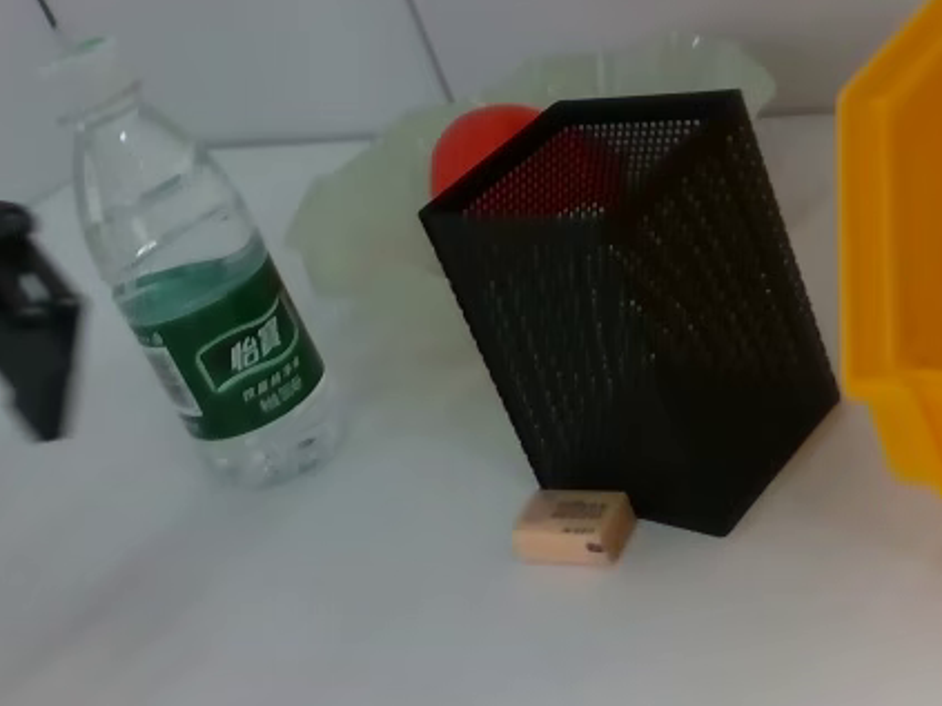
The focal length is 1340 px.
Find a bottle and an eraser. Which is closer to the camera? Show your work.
Bottle: at (203, 315), depth ≈ 48.5 cm
Eraser: at (573, 526), depth ≈ 40.3 cm
Compare the depths: 40.3 < 48.5
Closer: eraser
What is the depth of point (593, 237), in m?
0.356
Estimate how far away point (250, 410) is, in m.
0.500
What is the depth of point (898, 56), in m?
0.337
